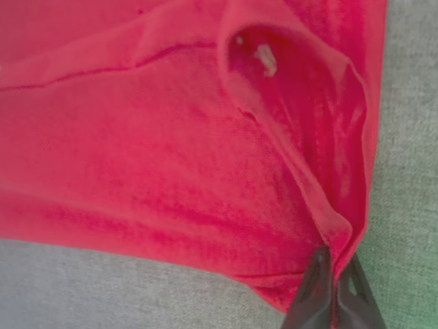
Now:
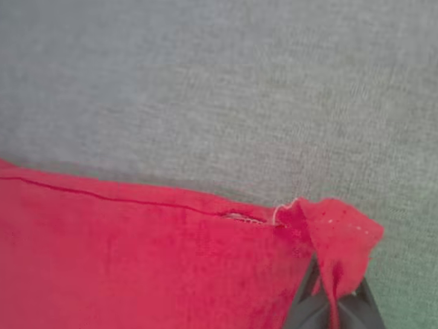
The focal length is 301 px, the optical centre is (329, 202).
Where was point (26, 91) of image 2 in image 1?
out of view
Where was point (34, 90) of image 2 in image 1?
out of view
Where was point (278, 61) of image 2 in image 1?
out of view
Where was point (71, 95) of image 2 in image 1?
out of view
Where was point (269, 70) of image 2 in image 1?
out of view
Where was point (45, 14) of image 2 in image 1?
out of view
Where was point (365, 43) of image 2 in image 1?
out of view
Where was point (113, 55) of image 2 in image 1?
out of view
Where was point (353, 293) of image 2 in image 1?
on the gripper
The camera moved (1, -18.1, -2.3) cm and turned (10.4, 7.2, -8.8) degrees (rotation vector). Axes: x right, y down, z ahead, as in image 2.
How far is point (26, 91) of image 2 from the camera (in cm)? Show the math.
Same point in image 1: out of view, so can't triangulate
Estimated depth ≈ 15.5 cm
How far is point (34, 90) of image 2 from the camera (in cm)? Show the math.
Same point in image 1: out of view, so can't triangulate
Estimated depth ≈ 15.5 cm
